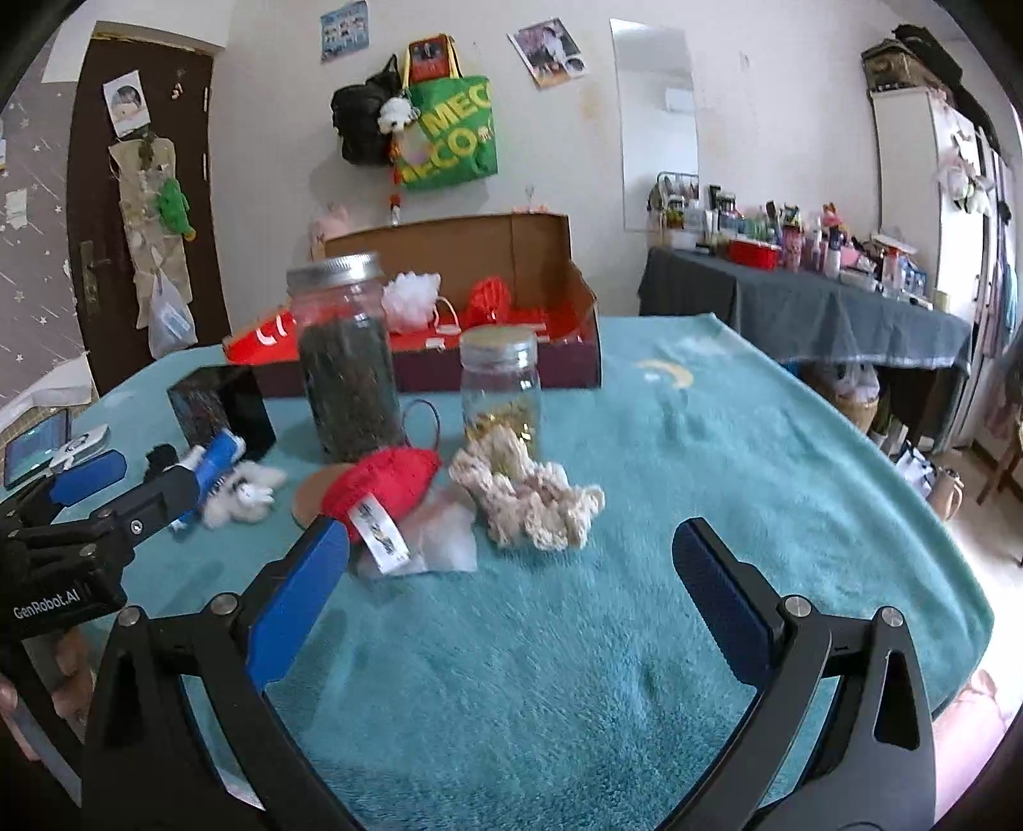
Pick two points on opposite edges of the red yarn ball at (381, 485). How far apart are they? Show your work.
Actual span ≈ 3.2 cm
Edges: (361, 459), (404, 516)
Span in the image = √((404 - 361)² + (516 - 459)²) = 71 px
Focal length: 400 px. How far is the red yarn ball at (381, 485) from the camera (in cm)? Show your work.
Distance = focal length × actual span / span in the image = 400 × 3.2 / 71 = 18.0 cm
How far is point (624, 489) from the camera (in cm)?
20.4
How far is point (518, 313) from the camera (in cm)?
53.4
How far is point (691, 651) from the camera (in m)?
0.114
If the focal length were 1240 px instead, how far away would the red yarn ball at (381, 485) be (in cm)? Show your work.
Distance = focal length × actual span / span in the image = 1240 × 3.2 / 71 = 55.9 cm
